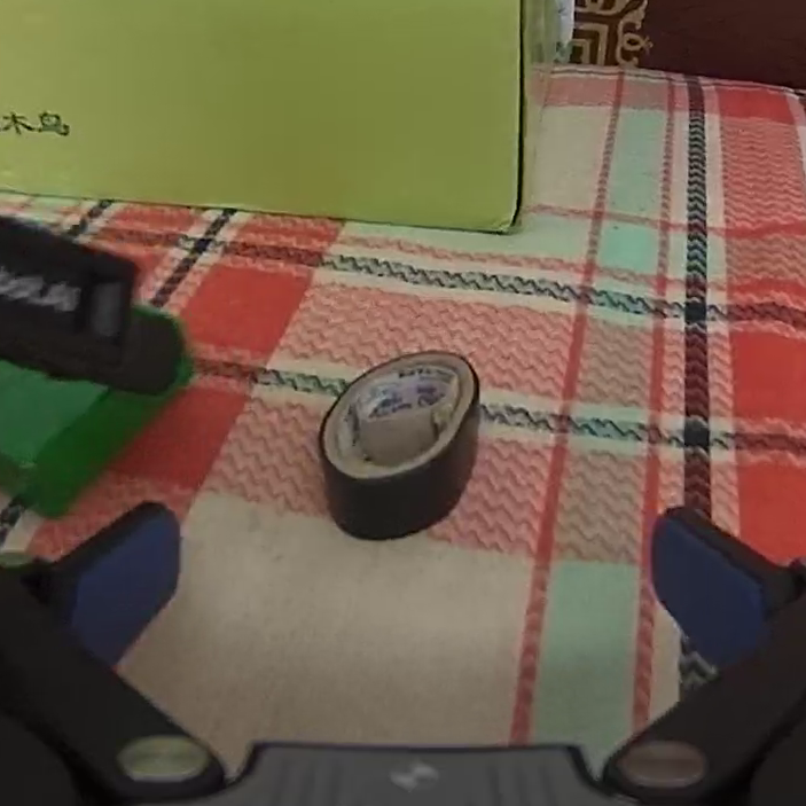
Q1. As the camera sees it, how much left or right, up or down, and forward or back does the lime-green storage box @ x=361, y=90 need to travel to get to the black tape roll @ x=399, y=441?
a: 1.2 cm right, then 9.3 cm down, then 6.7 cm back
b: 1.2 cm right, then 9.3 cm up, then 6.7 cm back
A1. a

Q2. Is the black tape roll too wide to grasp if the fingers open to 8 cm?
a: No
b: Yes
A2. a

